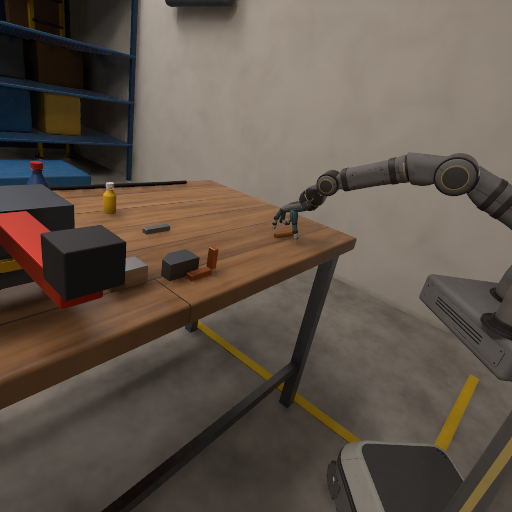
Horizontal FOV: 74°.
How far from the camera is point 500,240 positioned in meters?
2.139

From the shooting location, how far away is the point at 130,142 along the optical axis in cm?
434.8

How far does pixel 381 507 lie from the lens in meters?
0.980

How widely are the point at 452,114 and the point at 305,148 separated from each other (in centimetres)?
109.2

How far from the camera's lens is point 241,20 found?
3.006 metres

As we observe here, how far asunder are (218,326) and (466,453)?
1348 millimetres

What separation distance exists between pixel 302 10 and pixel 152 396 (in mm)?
2896

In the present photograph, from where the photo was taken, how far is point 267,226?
1183 millimetres

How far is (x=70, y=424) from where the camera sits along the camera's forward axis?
1292 millimetres

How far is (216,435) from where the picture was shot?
1.098 metres

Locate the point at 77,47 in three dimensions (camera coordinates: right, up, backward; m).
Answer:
(-2.111, 2.466, -4.009)

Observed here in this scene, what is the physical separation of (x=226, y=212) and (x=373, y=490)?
1.007 m

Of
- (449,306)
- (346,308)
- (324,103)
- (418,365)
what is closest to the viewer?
(449,306)

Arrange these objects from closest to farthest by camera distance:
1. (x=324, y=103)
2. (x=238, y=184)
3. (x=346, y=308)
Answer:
(x=346, y=308) < (x=324, y=103) < (x=238, y=184)

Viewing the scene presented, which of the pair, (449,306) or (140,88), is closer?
(449,306)

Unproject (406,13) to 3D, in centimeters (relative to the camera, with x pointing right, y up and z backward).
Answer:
(98.1, 158.0, -220.9)

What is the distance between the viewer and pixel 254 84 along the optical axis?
10.027ft

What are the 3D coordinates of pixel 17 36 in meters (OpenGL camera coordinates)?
(-2.995, 2.757, -4.257)

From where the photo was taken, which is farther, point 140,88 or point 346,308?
point 140,88

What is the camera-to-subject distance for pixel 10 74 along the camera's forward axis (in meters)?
4.017

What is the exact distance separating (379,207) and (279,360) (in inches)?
56.65

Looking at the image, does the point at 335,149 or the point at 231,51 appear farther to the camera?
the point at 231,51

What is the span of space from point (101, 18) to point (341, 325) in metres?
4.752
